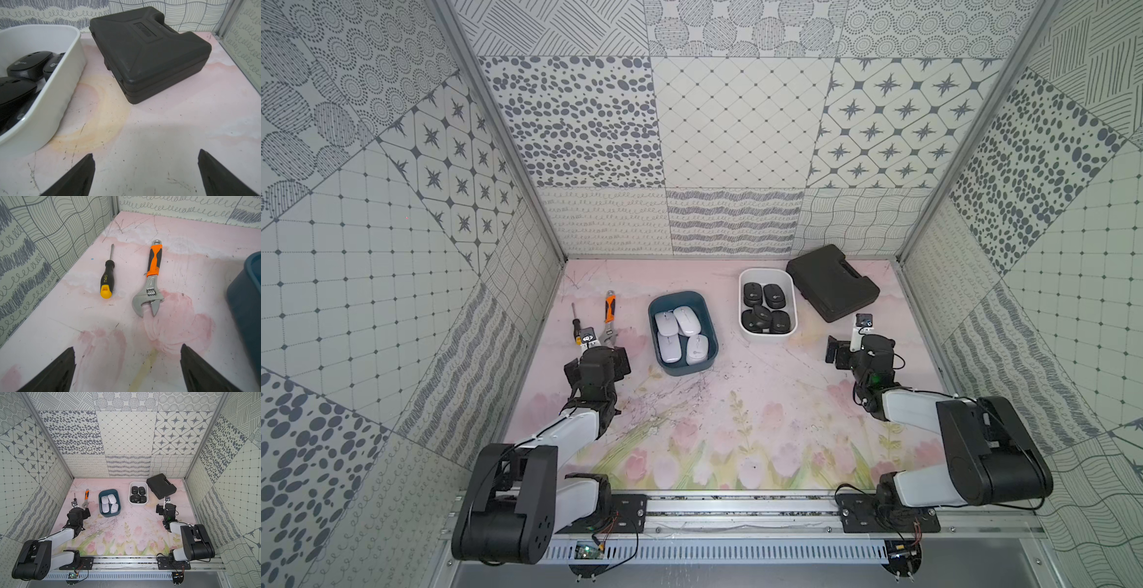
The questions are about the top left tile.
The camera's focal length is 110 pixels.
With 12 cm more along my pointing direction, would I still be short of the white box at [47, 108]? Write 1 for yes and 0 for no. 0
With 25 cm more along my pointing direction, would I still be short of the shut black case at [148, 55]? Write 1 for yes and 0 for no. 0
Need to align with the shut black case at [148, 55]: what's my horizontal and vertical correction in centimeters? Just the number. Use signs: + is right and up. [0.3, 6.2]
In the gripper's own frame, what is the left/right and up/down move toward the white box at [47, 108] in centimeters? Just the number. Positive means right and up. [-13.0, 1.0]
